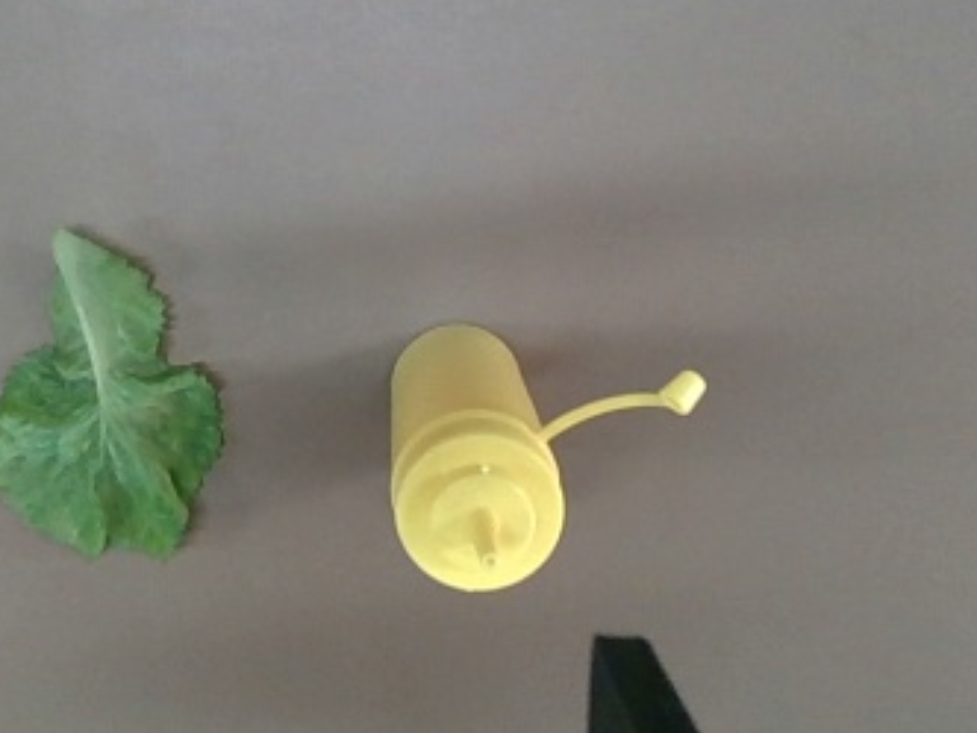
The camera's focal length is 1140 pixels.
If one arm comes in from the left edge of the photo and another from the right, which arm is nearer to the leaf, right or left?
left
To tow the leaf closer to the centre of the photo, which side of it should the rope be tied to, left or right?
right
